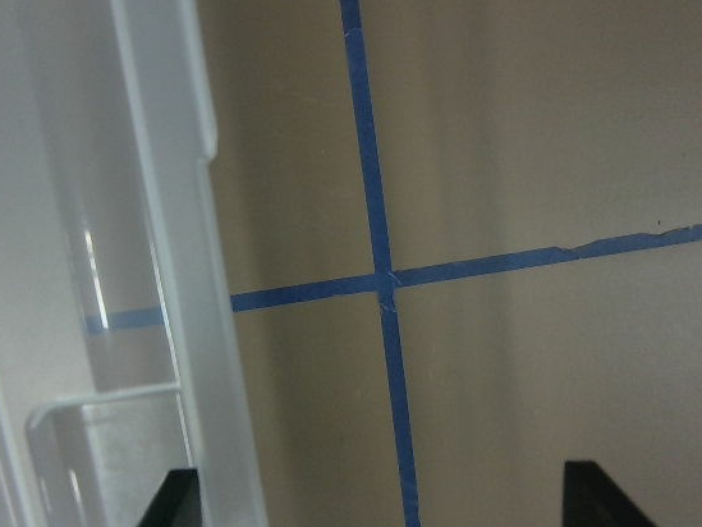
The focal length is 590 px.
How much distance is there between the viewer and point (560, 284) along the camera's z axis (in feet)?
1.142

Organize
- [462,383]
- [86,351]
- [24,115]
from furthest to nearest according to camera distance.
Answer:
[462,383]
[86,351]
[24,115]

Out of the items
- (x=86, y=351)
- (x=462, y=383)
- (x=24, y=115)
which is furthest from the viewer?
(x=462, y=383)

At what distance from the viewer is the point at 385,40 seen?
31.3cm

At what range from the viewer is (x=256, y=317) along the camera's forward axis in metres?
0.331

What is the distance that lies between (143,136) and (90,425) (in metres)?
0.164

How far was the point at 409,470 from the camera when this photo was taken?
357mm

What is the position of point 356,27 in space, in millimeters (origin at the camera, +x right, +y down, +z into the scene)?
(3, -123, 311)

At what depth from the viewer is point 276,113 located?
1.028 feet

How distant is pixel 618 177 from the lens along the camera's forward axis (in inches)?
13.42

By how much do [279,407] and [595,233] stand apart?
20.7 centimetres

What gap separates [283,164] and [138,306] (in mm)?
111

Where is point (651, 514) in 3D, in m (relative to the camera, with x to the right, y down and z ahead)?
(0.191, 0.160, 0.381)

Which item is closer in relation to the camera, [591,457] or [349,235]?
[349,235]

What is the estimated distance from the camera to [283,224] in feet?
1.062

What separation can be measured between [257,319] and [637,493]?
26.3 cm

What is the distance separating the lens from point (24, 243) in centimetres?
30.9

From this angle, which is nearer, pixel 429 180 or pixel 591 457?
pixel 429 180

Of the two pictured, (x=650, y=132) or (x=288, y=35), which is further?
(x=650, y=132)

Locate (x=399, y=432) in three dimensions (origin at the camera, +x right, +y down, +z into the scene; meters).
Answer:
(0.029, 0.100, 0.352)

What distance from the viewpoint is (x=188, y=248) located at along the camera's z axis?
0.320m

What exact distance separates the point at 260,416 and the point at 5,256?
0.163 m

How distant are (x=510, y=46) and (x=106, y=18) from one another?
8.28 inches
